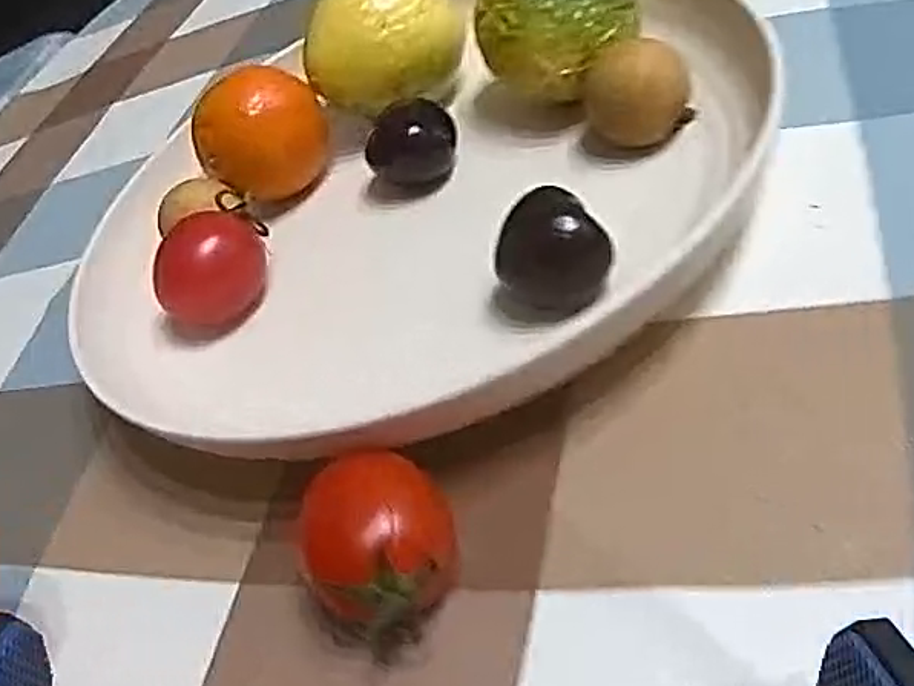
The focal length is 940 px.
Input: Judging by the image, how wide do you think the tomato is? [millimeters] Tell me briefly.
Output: From the image, the width of the tomato is estimated at 32 millimeters.
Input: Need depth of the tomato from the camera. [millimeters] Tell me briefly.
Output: From the lens, the tomato is about 153 millimeters away.
